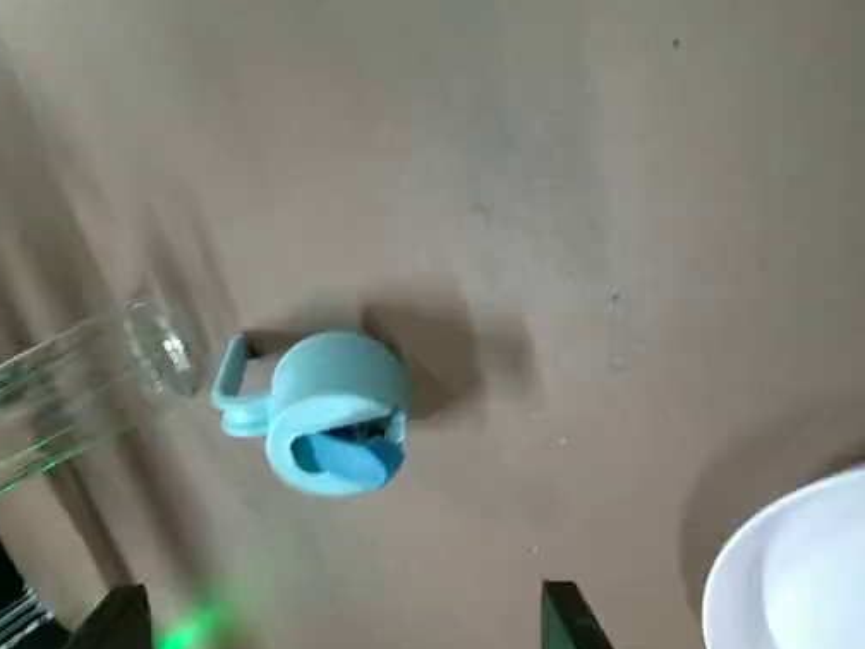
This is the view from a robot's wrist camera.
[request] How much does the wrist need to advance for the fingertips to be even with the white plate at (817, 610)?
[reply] 7 centimeters
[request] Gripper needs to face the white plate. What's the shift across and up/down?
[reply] right: 16 centimeters / down: 4 centimeters
